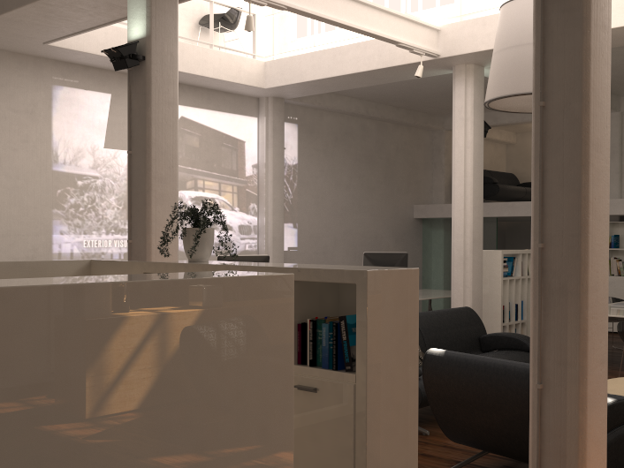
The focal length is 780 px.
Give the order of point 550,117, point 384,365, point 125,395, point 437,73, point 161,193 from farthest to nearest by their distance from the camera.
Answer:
point 437,73
point 161,193
point 550,117
point 384,365
point 125,395

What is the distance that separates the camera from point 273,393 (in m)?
4.14

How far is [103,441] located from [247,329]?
3.05ft

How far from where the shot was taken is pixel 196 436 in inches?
148

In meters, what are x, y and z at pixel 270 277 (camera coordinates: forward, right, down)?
(4.13, -0.22, 0.23)

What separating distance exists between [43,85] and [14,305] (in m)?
10.7

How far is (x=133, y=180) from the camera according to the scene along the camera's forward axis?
844 cm

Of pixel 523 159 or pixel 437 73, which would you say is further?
pixel 523 159

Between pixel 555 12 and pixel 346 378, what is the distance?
9.07 ft

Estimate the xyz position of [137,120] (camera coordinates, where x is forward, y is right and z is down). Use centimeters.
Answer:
(840, -184, -120)

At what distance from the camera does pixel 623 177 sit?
693 inches

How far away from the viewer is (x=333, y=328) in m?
4.91

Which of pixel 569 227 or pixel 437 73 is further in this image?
pixel 437 73

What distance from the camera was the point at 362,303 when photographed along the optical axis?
4.74 meters

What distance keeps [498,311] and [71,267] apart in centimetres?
867

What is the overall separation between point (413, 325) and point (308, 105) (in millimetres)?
12619

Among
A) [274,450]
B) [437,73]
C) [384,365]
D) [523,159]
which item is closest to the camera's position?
[274,450]

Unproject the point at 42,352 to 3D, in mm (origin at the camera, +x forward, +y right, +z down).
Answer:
(3204, -1084, 480)

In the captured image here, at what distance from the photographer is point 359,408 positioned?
4752 millimetres

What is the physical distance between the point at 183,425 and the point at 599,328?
2934 millimetres

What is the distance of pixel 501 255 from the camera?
13.4 metres

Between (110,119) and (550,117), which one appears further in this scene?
(110,119)

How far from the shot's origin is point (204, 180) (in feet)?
50.3
